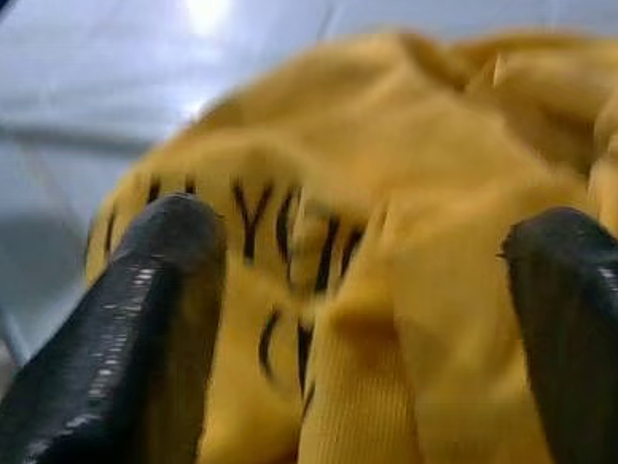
<question>Check whether the distance from the camera to the point at (113,338) is below 3.3cm.
1. No
2. Yes</question>
<answer>1</answer>
<question>Check whether the distance from the camera to the point at (489,351) is below 20cm.
1. Yes
2. No</question>
<answer>1</answer>
<question>Check whether the distance from the camera to the point at (204,131) is below 9cm.
1. No
2. Yes</question>
<answer>1</answer>
<question>Check whether the distance from the camera to the point at (287,222) is below 12cm.
1. Yes
2. No</question>
<answer>2</answer>
